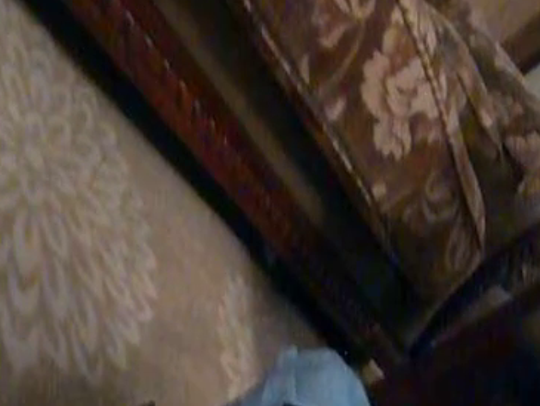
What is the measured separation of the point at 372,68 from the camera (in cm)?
75.9

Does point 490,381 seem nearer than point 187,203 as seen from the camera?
Yes

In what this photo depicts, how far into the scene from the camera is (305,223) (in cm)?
103.7

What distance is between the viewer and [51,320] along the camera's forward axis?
479mm

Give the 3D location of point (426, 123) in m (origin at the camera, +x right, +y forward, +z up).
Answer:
(0.258, 0.875, 0.097)

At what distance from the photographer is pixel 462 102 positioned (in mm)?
1172

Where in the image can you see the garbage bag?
(309, 402)

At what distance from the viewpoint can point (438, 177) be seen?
0.958 meters

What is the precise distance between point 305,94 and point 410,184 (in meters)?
0.296

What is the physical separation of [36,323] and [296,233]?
649 millimetres

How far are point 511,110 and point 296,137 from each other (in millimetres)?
762

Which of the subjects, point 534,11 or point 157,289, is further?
point 534,11

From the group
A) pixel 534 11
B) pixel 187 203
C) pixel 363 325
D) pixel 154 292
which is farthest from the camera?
pixel 534 11

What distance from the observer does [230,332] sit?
86.1cm

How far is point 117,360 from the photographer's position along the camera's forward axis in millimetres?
554

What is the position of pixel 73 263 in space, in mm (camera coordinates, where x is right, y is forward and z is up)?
(-237, 550, -53)

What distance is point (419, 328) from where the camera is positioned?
137.5cm

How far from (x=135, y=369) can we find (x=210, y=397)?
0.171 m
